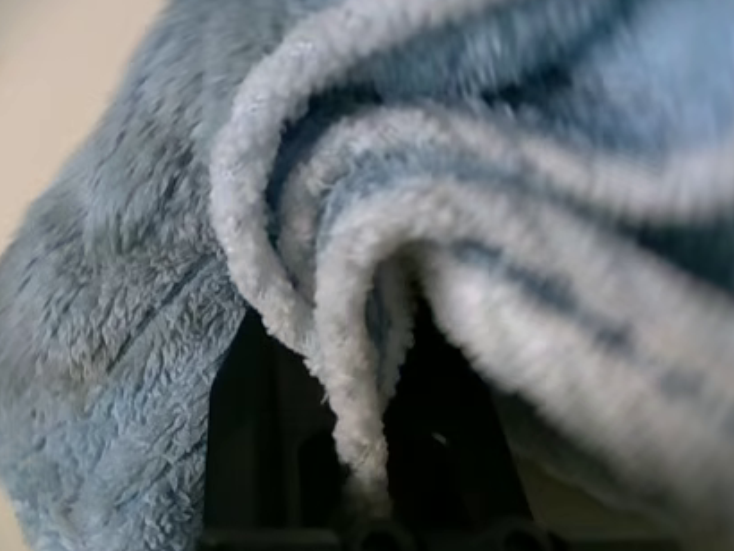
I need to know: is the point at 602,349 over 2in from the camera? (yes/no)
yes
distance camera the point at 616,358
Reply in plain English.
Judging by eye, the point at 616,358 is 3.6in from the camera.
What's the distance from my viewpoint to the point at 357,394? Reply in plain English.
The point at 357,394 lies at roughly 3.5in from the camera.
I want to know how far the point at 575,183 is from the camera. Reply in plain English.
The depth of the point at 575,183 is 3.6in.
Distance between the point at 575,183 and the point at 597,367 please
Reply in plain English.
The vector from the point at 575,183 to the point at 597,367 has a length of 0.9in.
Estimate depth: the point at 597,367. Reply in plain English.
Along the camera's viewing axis, the point at 597,367 is 3.6in out.
